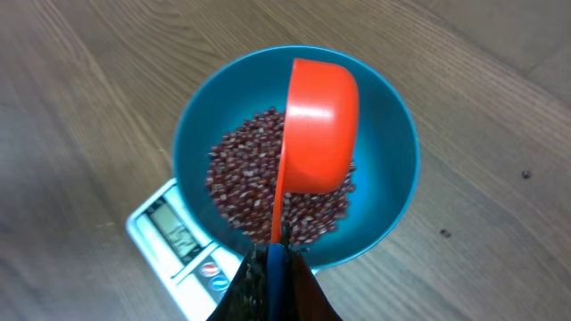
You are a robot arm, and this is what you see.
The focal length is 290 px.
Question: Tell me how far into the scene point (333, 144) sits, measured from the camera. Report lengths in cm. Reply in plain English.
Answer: Roughly 12.8 centimetres.

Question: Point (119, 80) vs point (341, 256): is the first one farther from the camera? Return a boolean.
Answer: True

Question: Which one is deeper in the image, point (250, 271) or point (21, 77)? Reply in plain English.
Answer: The more distant is point (21, 77).

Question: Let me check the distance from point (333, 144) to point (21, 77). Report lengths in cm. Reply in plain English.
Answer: Roughly 43.3 centimetres.

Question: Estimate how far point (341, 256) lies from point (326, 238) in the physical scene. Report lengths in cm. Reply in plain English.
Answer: They're about 5.4 centimetres apart.

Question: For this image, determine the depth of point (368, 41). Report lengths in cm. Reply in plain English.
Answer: The camera is 36.7 centimetres from point (368, 41).

